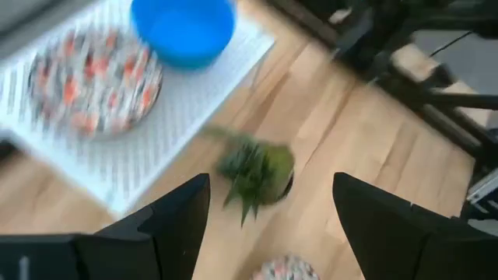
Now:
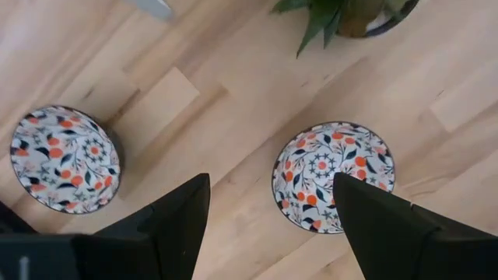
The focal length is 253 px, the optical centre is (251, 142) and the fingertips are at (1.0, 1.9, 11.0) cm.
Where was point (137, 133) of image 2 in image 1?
out of view
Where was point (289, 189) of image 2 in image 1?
out of view
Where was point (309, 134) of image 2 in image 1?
[260, 271]
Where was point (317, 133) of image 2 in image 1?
[264, 269]
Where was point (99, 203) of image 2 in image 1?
out of view
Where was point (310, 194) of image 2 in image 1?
out of view
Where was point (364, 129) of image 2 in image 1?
[293, 258]
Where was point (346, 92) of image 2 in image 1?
[275, 235]
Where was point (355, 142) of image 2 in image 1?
[291, 268]
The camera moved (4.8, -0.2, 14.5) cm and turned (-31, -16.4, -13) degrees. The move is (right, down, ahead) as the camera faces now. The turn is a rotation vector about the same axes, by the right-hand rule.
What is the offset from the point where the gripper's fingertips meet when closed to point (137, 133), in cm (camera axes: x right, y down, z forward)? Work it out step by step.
Match in image 1: out of view, so can't triangulate
Depth ≈ 31.0 cm
Right of the camera = (x - centre x) × depth / focal length = (137 - 251) × 31.0 / 253 = -14.0 cm
Down from the camera = (y - centre y) × depth / focal length = (133 - 142) × 31.0 / 253 = -1.1 cm
From the fingertips = (right, down, depth) - fingertips = (-14.0, -1.1, 31.0) - (1.0, 1.9, 11.0) = (-15.0, -3.0, 20.0) cm
Between the fingers? no
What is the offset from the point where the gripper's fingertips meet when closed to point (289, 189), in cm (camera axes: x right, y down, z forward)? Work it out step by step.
Match in image 1: out of view, so can't triangulate
Depth ≈ 28.6 cm
Right of the camera = (x - centre x) × depth / focal length = (289 - 251) × 28.6 / 253 = 4.3 cm
Down from the camera = (y - centre y) × depth / focal length = (189 - 142) × 28.6 / 253 = 5.3 cm
From the fingertips = (right, down, depth) - fingertips = (4.3, 5.3, 28.6) - (1.0, 1.9, 11.0) = (3.3, 3.4, 17.6) cm
Between the fingers? no
